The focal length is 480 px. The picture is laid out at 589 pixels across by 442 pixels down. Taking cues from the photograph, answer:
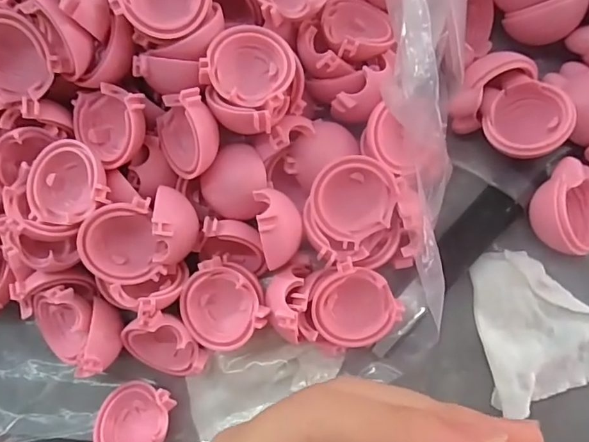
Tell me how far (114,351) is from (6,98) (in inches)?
3.90

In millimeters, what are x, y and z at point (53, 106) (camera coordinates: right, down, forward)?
(-88, -42, 170)

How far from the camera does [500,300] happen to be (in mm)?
187

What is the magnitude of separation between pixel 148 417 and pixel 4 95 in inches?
5.12

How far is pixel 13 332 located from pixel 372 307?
14.8 cm

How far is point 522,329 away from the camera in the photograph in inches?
7.24

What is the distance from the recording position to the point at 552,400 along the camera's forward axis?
18.6cm

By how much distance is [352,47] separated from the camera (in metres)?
0.177

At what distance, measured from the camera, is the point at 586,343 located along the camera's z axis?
0.186 meters

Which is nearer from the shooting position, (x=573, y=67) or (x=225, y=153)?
(x=225, y=153)

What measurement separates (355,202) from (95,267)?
0.095 m

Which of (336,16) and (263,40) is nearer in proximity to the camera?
(263,40)

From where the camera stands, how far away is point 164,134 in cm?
17.8

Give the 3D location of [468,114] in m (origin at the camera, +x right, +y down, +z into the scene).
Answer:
(0.066, -0.041, 0.188)

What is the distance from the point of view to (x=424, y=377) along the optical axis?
18.9cm

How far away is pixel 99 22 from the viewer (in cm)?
15.6

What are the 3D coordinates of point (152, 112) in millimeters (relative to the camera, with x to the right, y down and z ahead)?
(-53, -40, 176)

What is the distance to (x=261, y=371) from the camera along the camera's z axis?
18.3cm

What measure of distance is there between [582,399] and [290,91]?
15.6 centimetres
